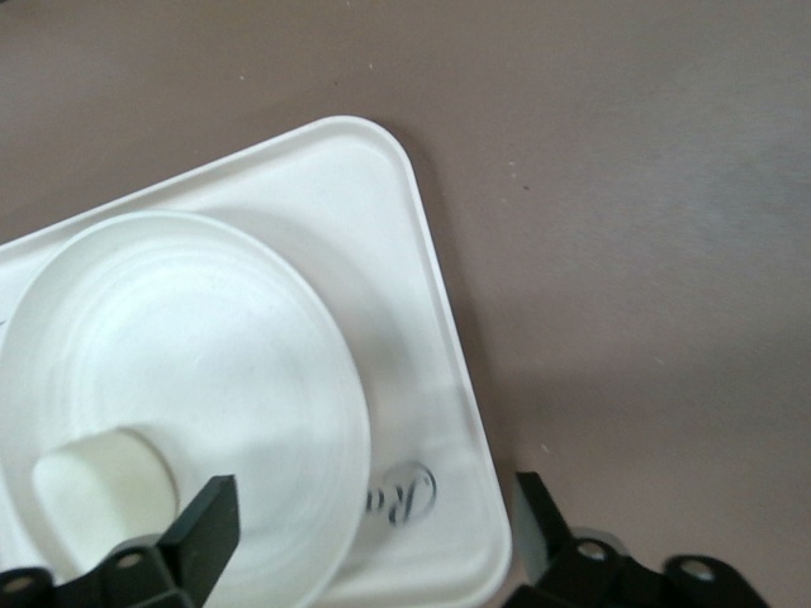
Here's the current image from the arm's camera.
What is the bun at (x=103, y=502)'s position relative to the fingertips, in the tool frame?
Left by 143 mm, down by 49 mm, forward by 78 mm
